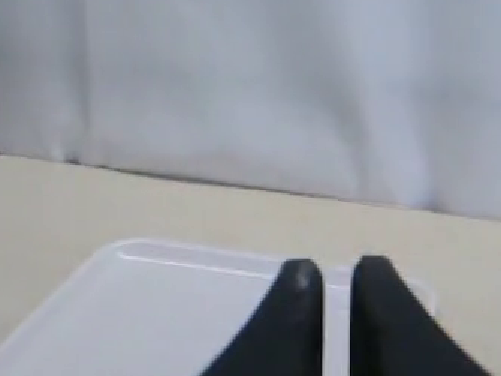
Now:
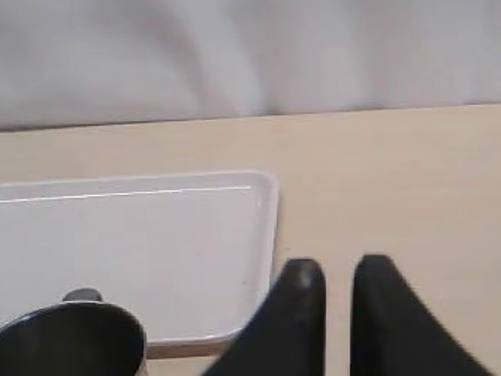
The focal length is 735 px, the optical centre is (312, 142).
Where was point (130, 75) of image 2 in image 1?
[296, 146]
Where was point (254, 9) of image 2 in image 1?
[438, 100]
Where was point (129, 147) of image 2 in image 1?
[282, 221]
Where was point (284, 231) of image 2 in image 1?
hidden
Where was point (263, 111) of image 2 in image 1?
[427, 206]
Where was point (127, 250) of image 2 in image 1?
hidden
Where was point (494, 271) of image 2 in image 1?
out of view
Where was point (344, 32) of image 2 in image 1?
out of view
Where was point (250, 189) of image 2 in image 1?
hidden
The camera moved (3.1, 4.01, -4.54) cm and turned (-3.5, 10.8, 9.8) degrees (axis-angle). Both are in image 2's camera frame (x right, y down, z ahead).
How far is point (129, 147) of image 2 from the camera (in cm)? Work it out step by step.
Same point in image 1: (282, 221)
Lens distortion: small
Without the rotation = (282, 221) rotated by (3.5, -10.8, -9.8) degrees = (152, 193)
Shift in y = 193 - 147 = 46 px
Pixels from centre = 193 - 142 = 51 px
Depth = (focal length · move down - pixels from centre · move ahead) / shift = (735 · 4.01 - 51 · (-4.54)) / 46 = (2947.35 - (-231.54)) / 46 = 3178.89 / 46 = 69.1 cm
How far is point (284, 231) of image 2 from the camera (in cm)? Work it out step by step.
Same point in image 1: hidden, so can't triangulate
Depth by eye ≈ 54.9 cm
